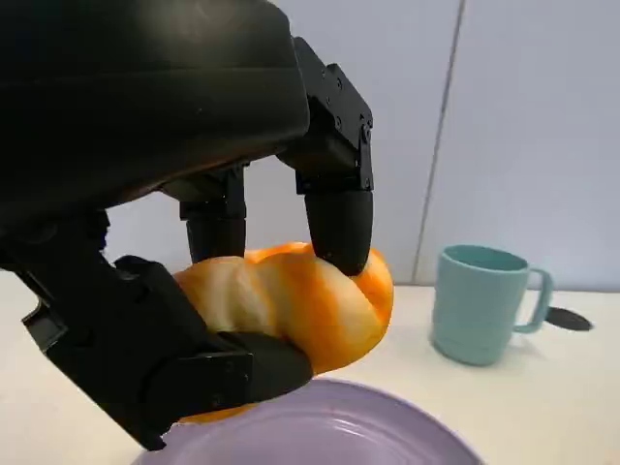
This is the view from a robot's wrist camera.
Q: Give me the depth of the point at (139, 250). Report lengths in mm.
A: I'd estimate 494 millimeters.
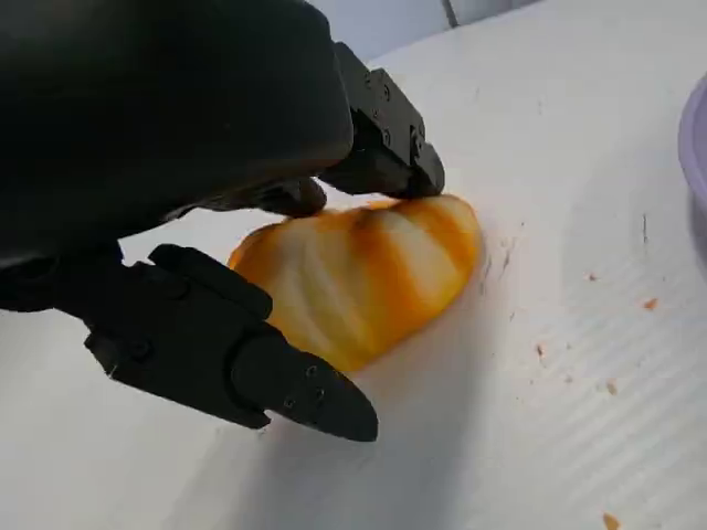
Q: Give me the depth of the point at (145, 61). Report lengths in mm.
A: I'd estimate 57 millimeters.
